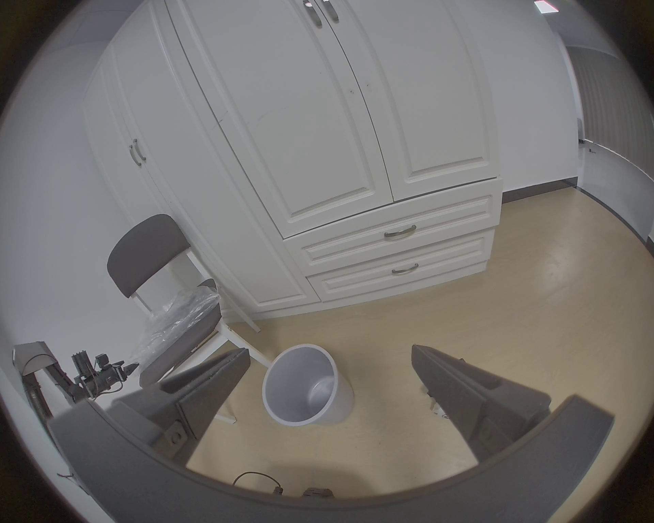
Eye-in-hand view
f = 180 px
what is distance of point (402, 131) to the camera
A. 80.1 centimeters
B. 38.7 centimeters
C. 165.6 centimeters
D. 18.7 centimeters
B. 38.7 centimeters
Estimate the camera's range to point (406, 204).
A. 230.6 centimeters
B. 83.0 centimeters
C. 138.4 centimeters
D. 49.8 centimeters
D. 49.8 centimeters
Say the depth of point (322, 251).
A. 63.6 centimeters
B. 126.5 centimeters
C. 31.9 centimeters
D. 16.1 centimeters
A. 63.6 centimeters
From the camera, how far is point (231, 250)?
A. 119.9 centimeters
B. 68.0 centimeters
B. 68.0 centimeters
Depth estimate for point (242, 390), please.
A. 137.3 centimeters
B. 95.6 centimeters
C. 46.4 centimeters
D. 66.6 centimeters
D. 66.6 centimeters
Tell me the distance from the camera to point (264, 155).
A. 174.8 centimeters
B. 89.0 centimeters
C. 45.3 centimeters
C. 45.3 centimeters
